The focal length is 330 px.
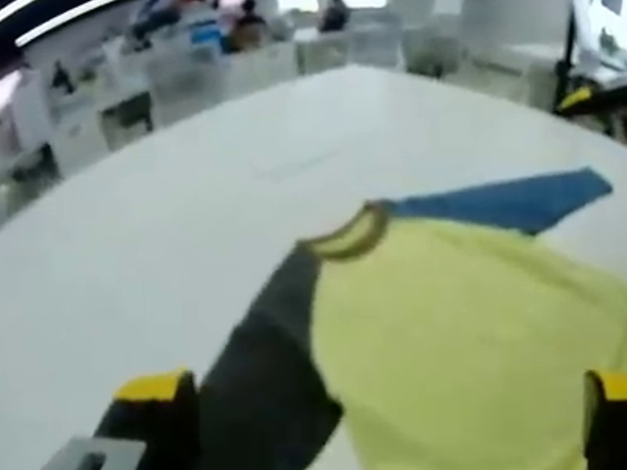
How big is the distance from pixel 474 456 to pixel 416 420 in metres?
0.059

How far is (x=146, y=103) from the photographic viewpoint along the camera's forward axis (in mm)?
2019

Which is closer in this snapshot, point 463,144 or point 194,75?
point 463,144

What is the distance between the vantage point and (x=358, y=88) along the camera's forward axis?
0.977m

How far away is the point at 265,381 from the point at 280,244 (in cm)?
19.6

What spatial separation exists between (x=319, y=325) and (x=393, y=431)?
5.08 inches

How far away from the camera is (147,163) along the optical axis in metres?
0.744

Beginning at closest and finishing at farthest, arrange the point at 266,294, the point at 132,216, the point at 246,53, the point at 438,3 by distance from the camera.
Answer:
the point at 266,294
the point at 132,216
the point at 246,53
the point at 438,3

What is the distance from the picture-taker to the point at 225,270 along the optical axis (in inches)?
16.44

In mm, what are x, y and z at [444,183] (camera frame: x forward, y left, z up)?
(502, -209, 85)

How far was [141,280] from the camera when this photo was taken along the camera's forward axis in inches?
16.81

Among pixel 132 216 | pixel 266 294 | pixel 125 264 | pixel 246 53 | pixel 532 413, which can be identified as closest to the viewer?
pixel 532 413

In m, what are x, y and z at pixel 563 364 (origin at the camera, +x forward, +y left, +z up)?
(0.236, -0.234, -0.130)

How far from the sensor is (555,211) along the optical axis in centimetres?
40.5

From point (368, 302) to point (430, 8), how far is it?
4.394 m

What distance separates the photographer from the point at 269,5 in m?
4.821

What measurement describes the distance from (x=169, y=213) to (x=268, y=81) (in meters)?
2.128

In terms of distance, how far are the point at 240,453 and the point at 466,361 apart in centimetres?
22.3

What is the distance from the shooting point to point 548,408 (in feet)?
0.690

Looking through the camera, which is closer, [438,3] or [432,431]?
[432,431]

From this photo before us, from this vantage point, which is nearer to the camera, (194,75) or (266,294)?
(266,294)

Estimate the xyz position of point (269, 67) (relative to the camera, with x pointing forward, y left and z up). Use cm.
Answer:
(229.3, 38.5, 125.0)

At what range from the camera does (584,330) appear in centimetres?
25.6
